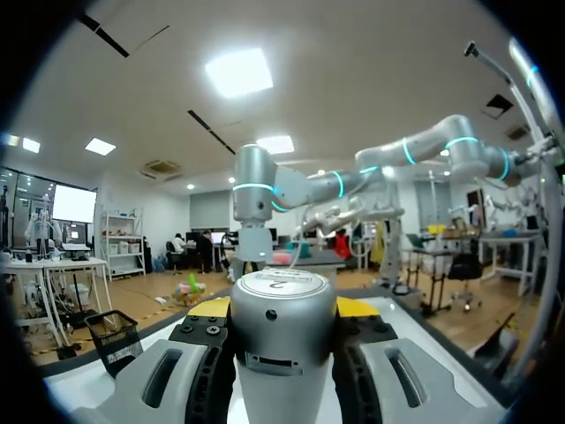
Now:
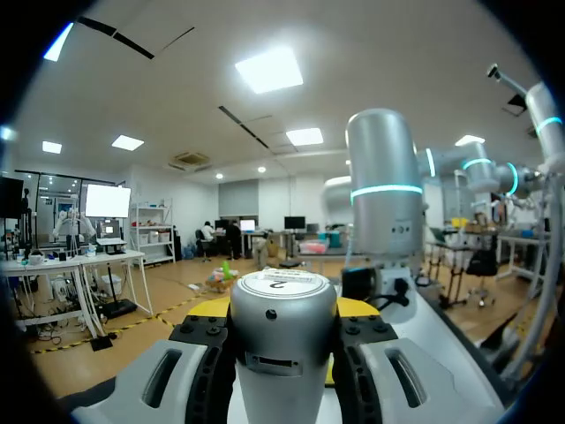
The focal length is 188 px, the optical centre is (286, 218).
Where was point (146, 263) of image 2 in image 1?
[115, 274]
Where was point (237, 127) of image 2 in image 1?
[207, 134]
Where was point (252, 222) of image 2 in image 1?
[222, 234]
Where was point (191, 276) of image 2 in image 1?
[161, 288]
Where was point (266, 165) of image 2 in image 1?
[236, 175]
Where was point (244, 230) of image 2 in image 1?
[214, 242]
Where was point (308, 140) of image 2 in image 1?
[279, 148]
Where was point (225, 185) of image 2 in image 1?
[196, 197]
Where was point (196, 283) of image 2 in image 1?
[163, 297]
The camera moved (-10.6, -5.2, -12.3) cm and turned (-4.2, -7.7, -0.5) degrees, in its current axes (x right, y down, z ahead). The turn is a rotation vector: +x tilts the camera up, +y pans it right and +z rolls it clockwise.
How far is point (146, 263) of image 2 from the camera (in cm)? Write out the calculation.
Match in image 1: (115, 274)
Lens distortion: too large to triangulate
Depth ≈ 340.3 cm
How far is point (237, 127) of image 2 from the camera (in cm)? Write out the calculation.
Match in image 1: (207, 134)
Lens distortion: too large to triangulate
Depth ≈ 281.0 cm
